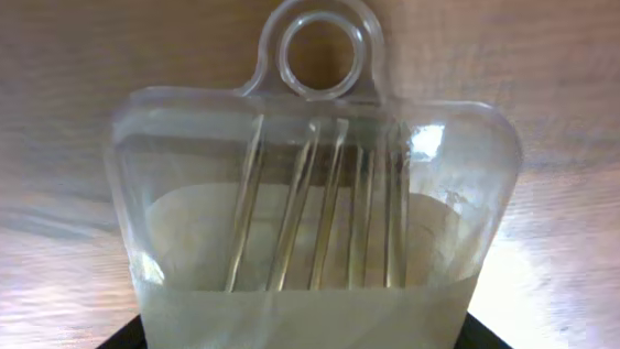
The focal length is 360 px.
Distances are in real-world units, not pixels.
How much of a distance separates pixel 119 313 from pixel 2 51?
0.284ft

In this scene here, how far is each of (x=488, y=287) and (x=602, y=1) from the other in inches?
3.31

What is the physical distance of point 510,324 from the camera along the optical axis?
119 millimetres

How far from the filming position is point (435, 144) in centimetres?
8.7

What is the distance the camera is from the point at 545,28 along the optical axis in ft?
0.298

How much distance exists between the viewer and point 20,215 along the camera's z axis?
4.26 inches

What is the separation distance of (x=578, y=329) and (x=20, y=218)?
18.3cm

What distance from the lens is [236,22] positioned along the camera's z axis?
0.091m

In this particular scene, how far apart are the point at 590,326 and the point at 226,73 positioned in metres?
0.140

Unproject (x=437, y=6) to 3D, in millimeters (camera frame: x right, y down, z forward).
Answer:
(32, -42, 90)

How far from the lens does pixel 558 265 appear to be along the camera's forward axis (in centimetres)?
11.2

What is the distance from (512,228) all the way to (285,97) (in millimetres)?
78

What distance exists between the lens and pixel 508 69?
0.094 m

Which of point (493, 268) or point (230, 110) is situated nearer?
point (230, 110)

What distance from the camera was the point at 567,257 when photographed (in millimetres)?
111

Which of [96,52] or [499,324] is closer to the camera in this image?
[96,52]

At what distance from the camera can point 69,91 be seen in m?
0.096

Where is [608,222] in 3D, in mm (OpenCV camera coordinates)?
(88, 14, 107)

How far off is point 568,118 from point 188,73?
0.340ft

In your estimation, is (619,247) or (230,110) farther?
(619,247)

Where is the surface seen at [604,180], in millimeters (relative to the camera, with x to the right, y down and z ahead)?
(84, 2, 103)
